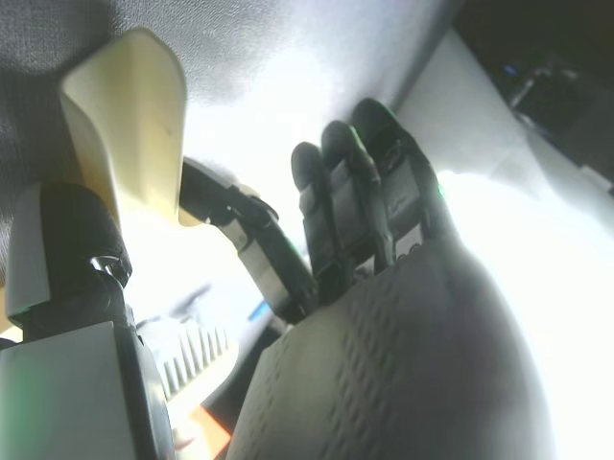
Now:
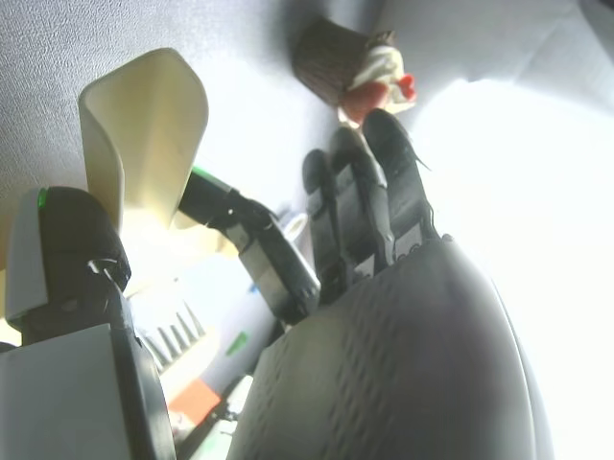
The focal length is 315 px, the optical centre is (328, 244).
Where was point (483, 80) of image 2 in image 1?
[465, 173]
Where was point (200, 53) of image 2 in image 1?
[303, 140]
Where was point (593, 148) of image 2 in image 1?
[532, 228]
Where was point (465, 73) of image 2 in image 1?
[453, 167]
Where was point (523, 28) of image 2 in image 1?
[492, 148]
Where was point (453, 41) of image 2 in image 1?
[445, 147]
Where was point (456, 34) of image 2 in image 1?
[448, 143]
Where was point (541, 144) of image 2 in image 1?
[498, 221]
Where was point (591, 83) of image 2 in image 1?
[532, 187]
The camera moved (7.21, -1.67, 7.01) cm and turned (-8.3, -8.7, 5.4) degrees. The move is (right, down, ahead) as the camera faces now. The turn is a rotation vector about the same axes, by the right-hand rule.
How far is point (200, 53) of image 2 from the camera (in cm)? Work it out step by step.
Match in image 1: (303, 140)
Lens distortion: small
Corrected for the turn = (303, 140) rotated by (8.3, 8.7, -5.4) degrees = (338, 88)
Disparity in x = 338 − 200 = 138 px
Pixels from centre = 338 − 328 = 10 px
Depth = (focal length × move right − pixels from centre × move ahead) ÷ disparity = (315 × 7.21 − 10 × 7.01) ÷ 138 = (2271.15 − 70.1) ÷ 138 = 2201.05 ÷ 138 = 15.9 cm
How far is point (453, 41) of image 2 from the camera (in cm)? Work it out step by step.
Match in image 1: (445, 147)
Lens distortion: small
Corrected for the turn = (445, 147) rotated by (8.3, 8.7, -5.4) degrees = (499, 70)
Disparity in x = 499 − 453 = 46 px
Pixels from centre = 499 − 328 = 171 px
Depth = (focal length × move right − pixels from centre × move ahead) ÷ disparity = (315 × 7.21 − 171 × 7.01) ÷ 46 = (2271.15 − 1198.71) ÷ 46 = 1072.44 ÷ 46 = 23.3 cm
